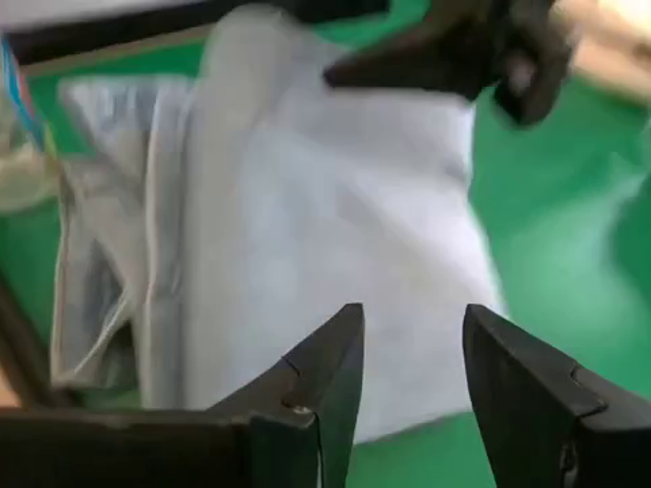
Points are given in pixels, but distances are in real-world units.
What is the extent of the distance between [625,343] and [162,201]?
43.9cm

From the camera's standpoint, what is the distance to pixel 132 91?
316 millimetres

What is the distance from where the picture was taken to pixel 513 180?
0.46 metres

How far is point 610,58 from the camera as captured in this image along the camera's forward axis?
56.1 cm

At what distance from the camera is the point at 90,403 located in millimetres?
268

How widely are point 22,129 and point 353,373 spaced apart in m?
0.27

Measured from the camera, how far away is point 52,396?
26.1 centimetres

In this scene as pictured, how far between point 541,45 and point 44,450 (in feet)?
0.72

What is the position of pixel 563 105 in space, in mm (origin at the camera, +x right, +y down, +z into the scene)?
(304, -178, 536)

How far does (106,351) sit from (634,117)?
68.2cm

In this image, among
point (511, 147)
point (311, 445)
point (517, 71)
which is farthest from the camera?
point (511, 147)

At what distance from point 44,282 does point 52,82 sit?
0.16m

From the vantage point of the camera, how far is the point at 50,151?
29.4 centimetres

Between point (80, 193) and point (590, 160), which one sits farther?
point (590, 160)

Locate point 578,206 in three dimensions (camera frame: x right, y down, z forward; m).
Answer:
(0.284, -0.042, 0.470)

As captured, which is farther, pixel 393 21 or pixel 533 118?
pixel 393 21

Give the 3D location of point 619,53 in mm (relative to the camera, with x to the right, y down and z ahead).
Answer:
(395, -257, 559)

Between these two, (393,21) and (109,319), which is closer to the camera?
(109,319)

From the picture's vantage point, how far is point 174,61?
38.5 cm

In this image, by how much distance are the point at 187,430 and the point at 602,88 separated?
0.71m

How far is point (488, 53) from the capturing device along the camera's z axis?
210 millimetres

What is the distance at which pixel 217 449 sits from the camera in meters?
0.04

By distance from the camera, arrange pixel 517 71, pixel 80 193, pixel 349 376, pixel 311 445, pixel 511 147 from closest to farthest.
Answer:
pixel 311 445 < pixel 349 376 < pixel 517 71 < pixel 80 193 < pixel 511 147
